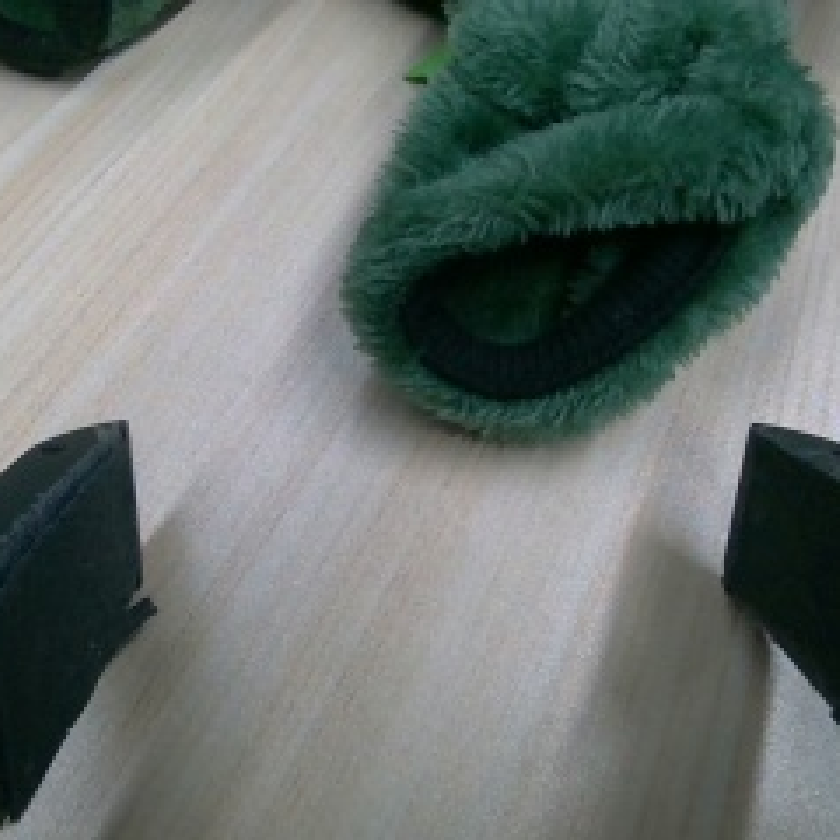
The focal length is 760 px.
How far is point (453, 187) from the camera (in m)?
0.10
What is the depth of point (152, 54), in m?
0.15
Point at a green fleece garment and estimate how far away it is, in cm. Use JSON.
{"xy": [607, 173], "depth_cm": 9.4}
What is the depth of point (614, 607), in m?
0.10
